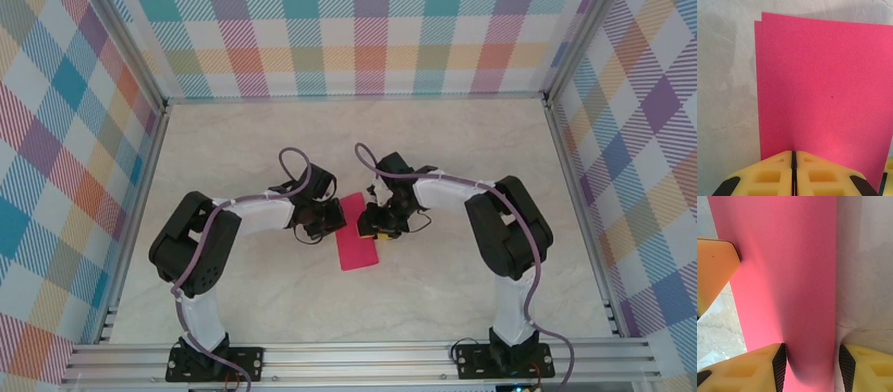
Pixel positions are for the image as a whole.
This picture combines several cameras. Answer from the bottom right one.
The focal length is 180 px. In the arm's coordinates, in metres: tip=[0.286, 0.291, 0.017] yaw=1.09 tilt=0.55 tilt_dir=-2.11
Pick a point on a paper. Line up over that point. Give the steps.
Paper: pixel (786, 267)
Spot straight below the gripper: (814, 350)
Offset right in the picture ≈ -0.016 m
Offset up in the picture ≈ 0.044 m
Picture right, in the arm's axes = (cos(yaw), sin(yaw)) = (cos(1.09), sin(1.09)) = (0.462, 0.887)
Picture up, in the arm's axes = (-sin(yaw), cos(yaw)) = (-0.887, 0.462)
Move = offset right · picture right + offset up · picture up = -0.016 · (0.462, 0.887) + 0.044 · (-0.887, 0.462) = (-0.046, 0.006) m
New position = tip + move = (0.286, 0.291) + (-0.046, 0.006) = (0.240, 0.297) m
Distance to move = √((-0.046)² + 0.006²) = 0.046 m
Lined up before the move (within 0.02 m)? 0.046 ≥ 0.02, so no
